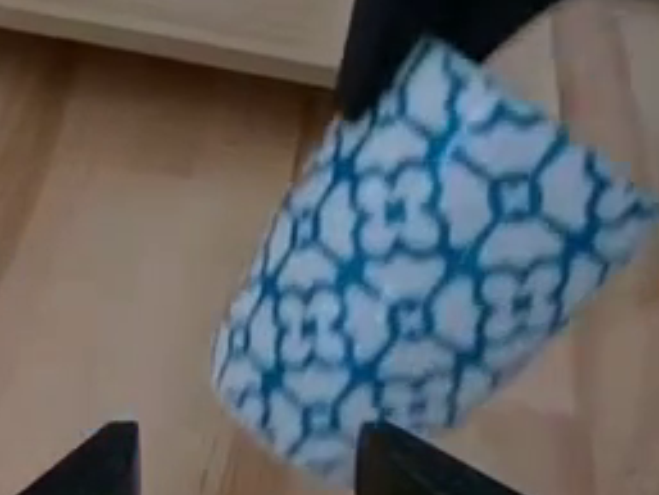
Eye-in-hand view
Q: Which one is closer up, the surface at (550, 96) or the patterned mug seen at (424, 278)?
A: Closer: the patterned mug seen at (424, 278)
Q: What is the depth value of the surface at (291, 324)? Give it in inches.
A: Looks like 8.4 inches.
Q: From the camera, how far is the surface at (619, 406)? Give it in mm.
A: Around 366 millimeters.
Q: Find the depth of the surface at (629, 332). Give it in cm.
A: Looks like 39.6 centimeters.
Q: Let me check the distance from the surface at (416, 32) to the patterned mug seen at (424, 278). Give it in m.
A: That's roughly 0.057 meters.
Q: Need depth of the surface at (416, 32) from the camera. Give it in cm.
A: 20.3 centimeters from the camera.
